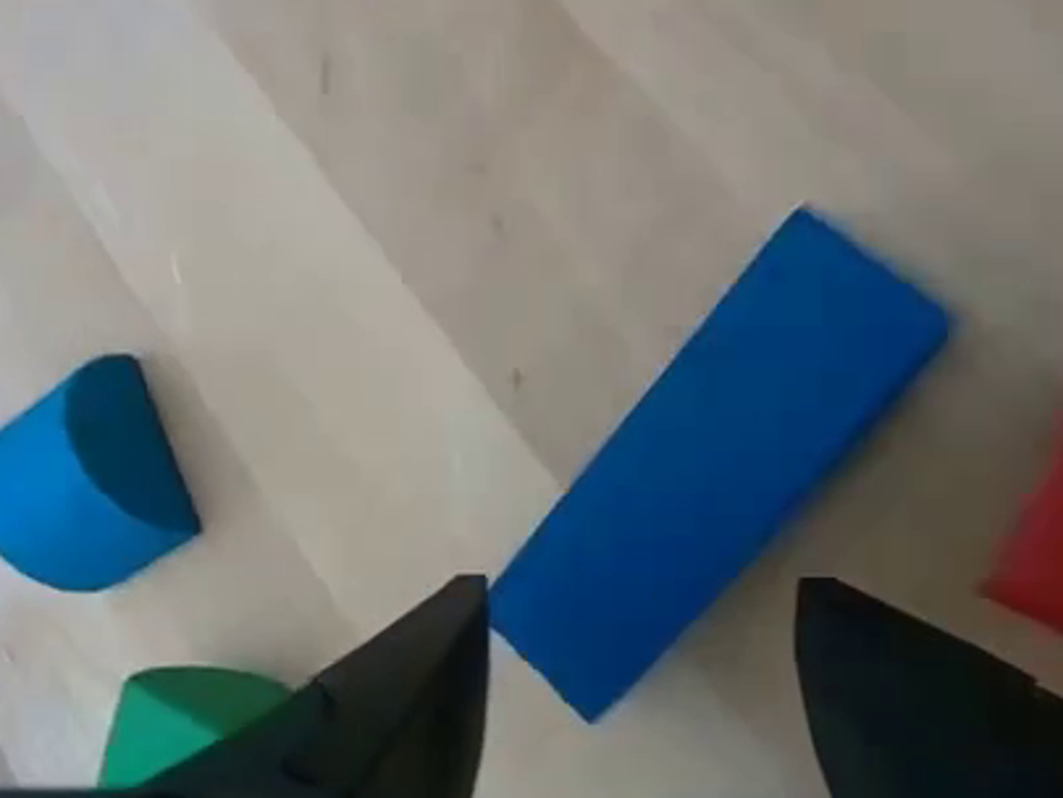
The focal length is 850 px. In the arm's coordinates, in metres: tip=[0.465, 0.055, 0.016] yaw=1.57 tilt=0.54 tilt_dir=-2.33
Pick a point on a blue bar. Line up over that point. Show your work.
Blue bar: at (728, 463)
Spot straight below the gripper: (661, 615)
Gap right in the picture ≈ 0.009 m
Gap up in the picture ≈ 0.020 m
Picture right, in the arm's axes = (cos(yaw), sin(yaw)) = (cos(1.57), sin(1.57)) = (0.001, 1.000)
Picture up, in the arm's axes = (-sin(yaw), cos(yaw)) = (-1.000, 0.001)
Move = gap right · picture right + gap up · picture up = 0.009 · (0.001, 1.000) + 0.020 · (-1.000, 0.001) = (-0.020, 0.009) m
New position = tip + move = (0.465, 0.055) + (-0.020, 0.009) = (0.445, 0.064) m
Distance to move = √((-0.020)² + 0.009²) = 0.022 m
Already lined up (within 0.02 m)? 0.022 ≥ 0.02, so no
